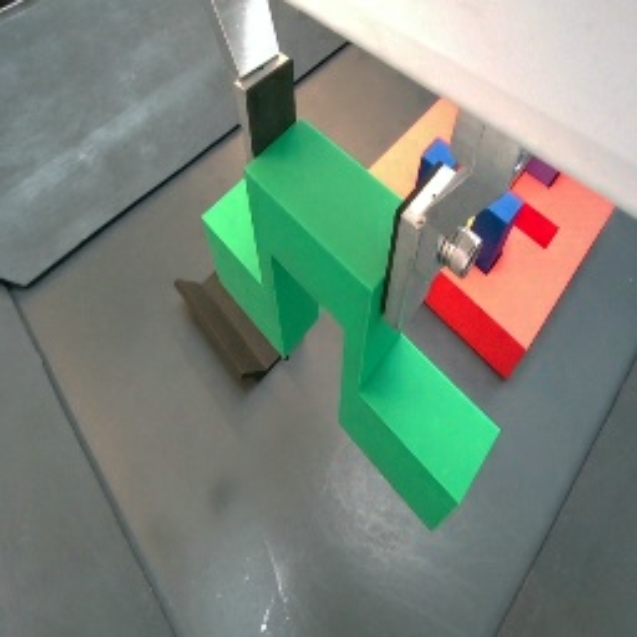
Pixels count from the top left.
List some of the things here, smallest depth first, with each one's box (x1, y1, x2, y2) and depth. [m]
blue block: [473, 192, 523, 274], 0.371 m
red block: [371, 100, 612, 378], 0.384 m
blue block: [418, 139, 458, 184], 0.399 m
purple block: [525, 157, 560, 187], 0.452 m

